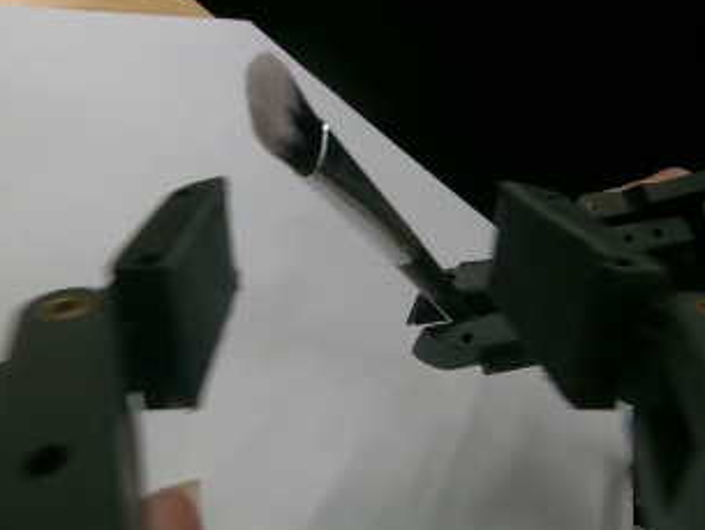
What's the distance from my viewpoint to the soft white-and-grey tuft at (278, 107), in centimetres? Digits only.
6.0
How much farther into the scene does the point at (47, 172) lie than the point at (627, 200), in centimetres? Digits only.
7.2
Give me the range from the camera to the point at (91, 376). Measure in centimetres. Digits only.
6.1
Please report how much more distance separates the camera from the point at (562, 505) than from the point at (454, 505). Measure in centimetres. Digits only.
4.1
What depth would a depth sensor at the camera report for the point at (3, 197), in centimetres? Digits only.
21.8
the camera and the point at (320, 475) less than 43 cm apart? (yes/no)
Yes
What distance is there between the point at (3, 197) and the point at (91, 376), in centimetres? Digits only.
20.6
